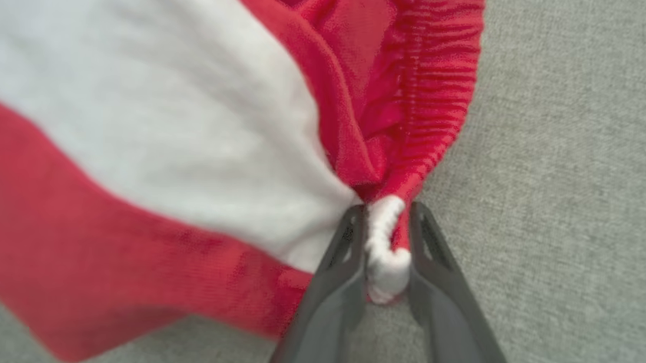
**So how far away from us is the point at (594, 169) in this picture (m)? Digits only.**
0.097

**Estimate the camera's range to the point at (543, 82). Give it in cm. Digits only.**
11.6

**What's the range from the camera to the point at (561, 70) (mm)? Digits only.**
118

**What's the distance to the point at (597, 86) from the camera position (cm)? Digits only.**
11.2

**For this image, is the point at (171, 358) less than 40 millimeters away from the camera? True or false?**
False

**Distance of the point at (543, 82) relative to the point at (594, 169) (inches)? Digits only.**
1.4

